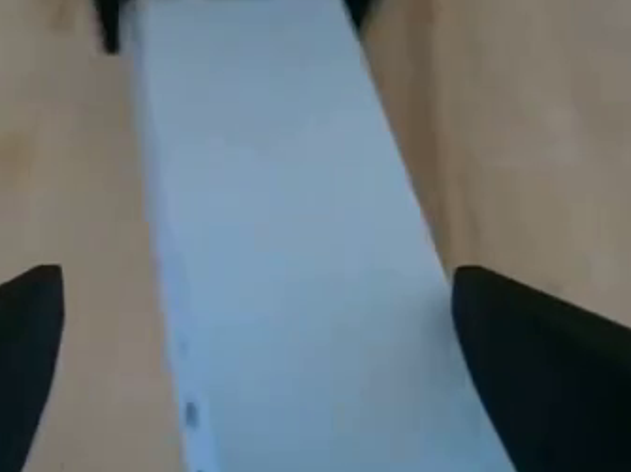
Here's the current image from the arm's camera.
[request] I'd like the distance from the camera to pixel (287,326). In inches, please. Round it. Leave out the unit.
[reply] 4
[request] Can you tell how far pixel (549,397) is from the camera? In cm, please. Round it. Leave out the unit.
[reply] 9
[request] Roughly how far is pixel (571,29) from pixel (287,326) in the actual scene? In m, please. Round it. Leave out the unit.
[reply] 0.19
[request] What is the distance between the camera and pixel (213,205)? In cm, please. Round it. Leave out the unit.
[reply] 12
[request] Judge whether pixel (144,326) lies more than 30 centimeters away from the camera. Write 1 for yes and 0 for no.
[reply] 0
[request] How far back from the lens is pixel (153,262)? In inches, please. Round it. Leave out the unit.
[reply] 6
